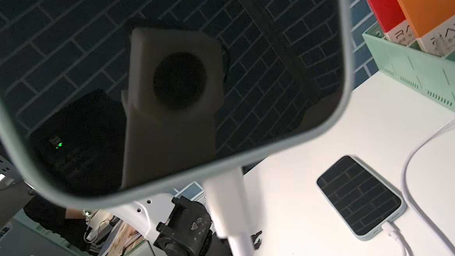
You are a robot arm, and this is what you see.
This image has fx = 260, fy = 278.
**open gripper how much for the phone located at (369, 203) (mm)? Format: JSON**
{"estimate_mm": 74}

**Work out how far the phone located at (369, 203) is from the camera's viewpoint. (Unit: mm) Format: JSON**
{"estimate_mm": 349}

